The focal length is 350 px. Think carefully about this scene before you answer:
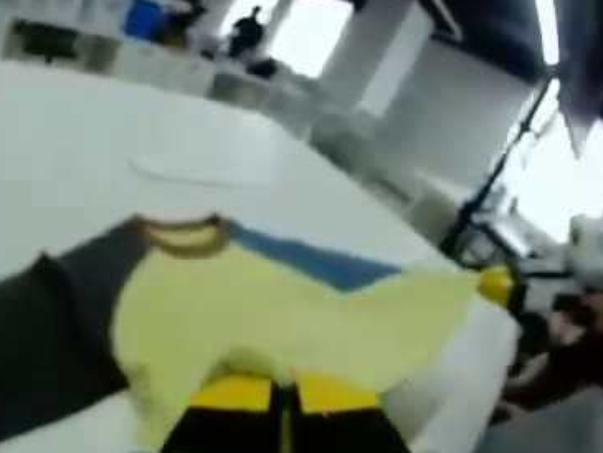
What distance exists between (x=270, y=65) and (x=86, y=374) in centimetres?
320.9

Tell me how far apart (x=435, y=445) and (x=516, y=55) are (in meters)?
5.112

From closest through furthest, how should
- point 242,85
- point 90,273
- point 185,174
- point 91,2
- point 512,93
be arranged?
1. point 90,273
2. point 185,174
3. point 91,2
4. point 242,85
5. point 512,93

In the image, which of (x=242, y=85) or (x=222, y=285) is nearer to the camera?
(x=222, y=285)

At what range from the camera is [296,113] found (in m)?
2.728

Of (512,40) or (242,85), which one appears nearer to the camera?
(242,85)

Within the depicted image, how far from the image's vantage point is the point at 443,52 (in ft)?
14.933

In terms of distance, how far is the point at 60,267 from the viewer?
26.4 cm

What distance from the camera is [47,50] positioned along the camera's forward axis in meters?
2.128

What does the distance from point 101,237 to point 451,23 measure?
5.080 meters

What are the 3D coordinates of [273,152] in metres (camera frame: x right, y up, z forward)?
(-0.077, 0.203, 0.956)

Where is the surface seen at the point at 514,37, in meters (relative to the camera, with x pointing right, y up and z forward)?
(2.705, 2.338, 3.339)

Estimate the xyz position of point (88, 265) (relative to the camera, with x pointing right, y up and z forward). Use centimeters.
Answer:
(-20.4, -3.8, 29.2)

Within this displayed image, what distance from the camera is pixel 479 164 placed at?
4.367 meters

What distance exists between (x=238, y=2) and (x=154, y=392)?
7348 mm

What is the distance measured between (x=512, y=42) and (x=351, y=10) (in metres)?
2.560

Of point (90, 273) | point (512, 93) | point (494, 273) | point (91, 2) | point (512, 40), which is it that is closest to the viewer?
point (90, 273)

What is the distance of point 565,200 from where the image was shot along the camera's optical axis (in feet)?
10.639

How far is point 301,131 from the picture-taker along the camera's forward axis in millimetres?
2675

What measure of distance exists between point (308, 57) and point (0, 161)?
5599mm

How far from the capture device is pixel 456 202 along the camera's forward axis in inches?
89.52

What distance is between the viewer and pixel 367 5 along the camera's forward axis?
4082mm
